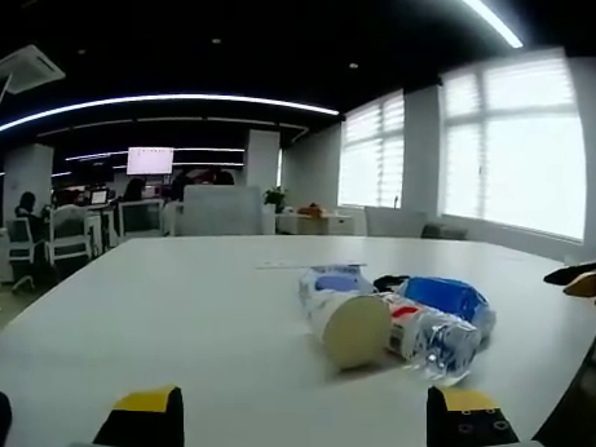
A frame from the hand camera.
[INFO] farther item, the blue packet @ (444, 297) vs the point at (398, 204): The point at (398, 204)
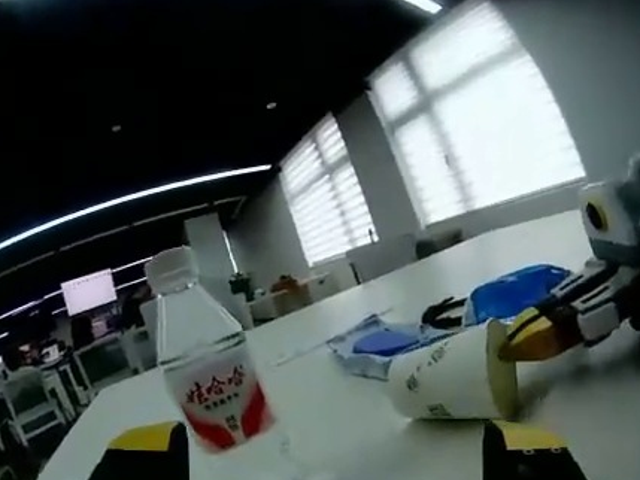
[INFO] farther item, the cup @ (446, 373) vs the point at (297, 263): The point at (297, 263)
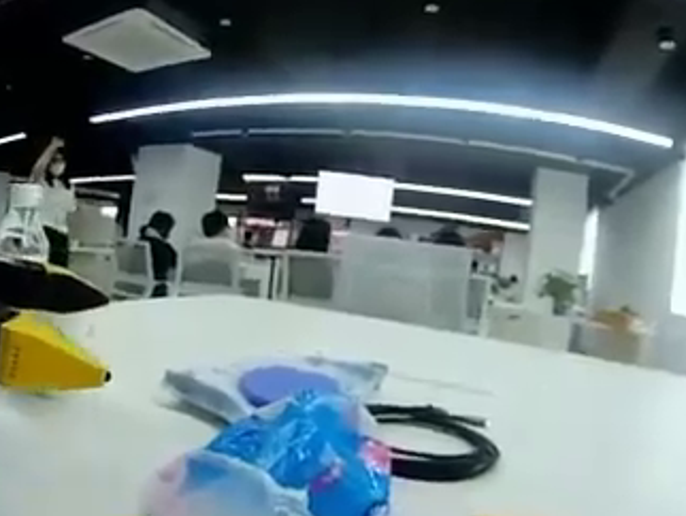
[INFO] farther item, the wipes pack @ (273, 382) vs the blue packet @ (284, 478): The wipes pack
